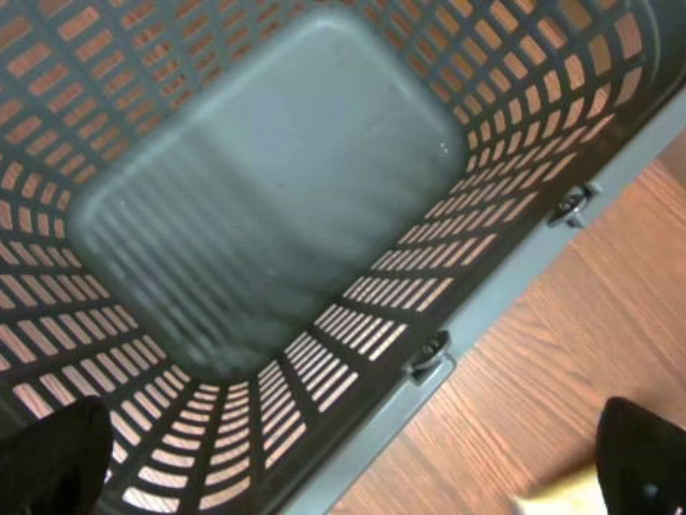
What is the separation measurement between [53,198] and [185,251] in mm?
114

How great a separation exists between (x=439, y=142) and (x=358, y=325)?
0.831 feet

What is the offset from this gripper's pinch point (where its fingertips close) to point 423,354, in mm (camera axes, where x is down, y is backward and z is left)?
(9, -112, -37)

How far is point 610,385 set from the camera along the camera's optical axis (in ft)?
1.726

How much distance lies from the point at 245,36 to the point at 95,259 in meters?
0.242

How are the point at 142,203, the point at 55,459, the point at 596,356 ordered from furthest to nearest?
the point at 596,356 > the point at 142,203 > the point at 55,459

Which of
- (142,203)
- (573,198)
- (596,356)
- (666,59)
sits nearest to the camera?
(573,198)

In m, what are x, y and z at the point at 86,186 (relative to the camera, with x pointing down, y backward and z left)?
(-0.063, -0.409, 0.227)

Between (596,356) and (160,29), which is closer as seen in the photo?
(160,29)

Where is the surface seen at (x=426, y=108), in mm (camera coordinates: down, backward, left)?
(-157, -488, -88)

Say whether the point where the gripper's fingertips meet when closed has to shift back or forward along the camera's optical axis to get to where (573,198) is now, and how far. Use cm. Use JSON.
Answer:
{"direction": "forward", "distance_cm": 12.8}

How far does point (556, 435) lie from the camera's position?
0.509 m

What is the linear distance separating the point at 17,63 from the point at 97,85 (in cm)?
5.9

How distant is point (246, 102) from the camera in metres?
0.457

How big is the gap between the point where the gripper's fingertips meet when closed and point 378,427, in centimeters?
10.5

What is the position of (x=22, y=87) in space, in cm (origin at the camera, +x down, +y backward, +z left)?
(-10.3, -28.0, 19.4)

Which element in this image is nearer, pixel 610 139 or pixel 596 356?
pixel 610 139

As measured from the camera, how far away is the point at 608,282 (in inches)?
21.22

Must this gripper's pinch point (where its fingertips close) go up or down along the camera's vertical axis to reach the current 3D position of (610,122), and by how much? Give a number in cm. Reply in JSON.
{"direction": "up", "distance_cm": 11.1}

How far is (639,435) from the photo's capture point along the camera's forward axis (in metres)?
0.079

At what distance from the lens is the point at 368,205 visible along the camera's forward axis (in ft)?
1.545

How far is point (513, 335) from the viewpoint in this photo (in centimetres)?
51.2

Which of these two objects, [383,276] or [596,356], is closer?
[383,276]

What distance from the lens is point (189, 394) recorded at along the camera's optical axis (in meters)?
0.391

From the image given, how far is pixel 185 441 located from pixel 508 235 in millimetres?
239

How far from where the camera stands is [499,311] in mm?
212

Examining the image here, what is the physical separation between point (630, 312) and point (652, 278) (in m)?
0.052
